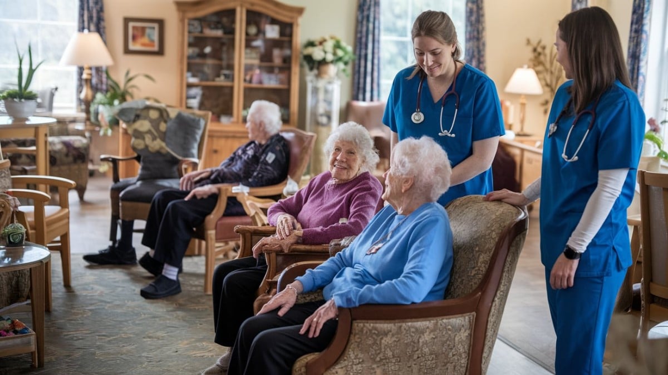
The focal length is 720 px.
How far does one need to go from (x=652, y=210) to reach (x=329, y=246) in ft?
4.01

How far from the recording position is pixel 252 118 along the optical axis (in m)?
4.35

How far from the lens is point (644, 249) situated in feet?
8.73

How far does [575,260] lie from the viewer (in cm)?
204

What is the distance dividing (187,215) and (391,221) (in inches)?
79.9

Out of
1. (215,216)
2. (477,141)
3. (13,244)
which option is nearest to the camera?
(477,141)

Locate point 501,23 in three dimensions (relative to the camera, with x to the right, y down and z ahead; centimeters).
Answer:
(189, -185, 809)

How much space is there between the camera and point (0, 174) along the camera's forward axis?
364 cm

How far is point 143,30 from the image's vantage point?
7.78m

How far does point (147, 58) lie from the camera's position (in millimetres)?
7844

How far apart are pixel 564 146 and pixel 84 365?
7.26ft

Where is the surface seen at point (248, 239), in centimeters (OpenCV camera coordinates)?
(-38, 23, 323)

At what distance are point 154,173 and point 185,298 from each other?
1.27 m

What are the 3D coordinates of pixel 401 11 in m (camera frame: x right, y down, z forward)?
(0.77, -2.02, 8.23)

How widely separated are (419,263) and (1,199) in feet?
6.86

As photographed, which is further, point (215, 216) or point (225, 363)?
point (215, 216)

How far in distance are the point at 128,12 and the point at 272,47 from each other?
1.64 m

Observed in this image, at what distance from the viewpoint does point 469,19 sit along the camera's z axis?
8023 mm

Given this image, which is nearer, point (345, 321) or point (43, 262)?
point (345, 321)

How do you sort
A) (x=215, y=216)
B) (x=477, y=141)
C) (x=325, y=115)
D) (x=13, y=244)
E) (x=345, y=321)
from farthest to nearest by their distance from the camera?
(x=325, y=115) → (x=215, y=216) → (x=13, y=244) → (x=477, y=141) → (x=345, y=321)

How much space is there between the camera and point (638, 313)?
116 inches

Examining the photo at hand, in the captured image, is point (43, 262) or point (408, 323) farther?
point (43, 262)

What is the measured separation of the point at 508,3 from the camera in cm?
803
